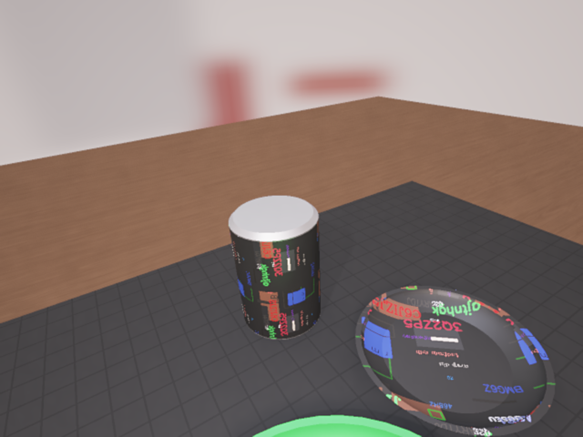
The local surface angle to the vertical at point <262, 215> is 90 degrees.
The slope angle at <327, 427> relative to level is 75 degrees.
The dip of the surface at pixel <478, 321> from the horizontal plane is 29 degrees.
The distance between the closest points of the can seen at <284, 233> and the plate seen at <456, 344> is 4cm.
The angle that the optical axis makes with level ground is 28 degrees.
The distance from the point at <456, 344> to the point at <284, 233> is 17cm.
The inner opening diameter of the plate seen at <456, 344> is 13cm.
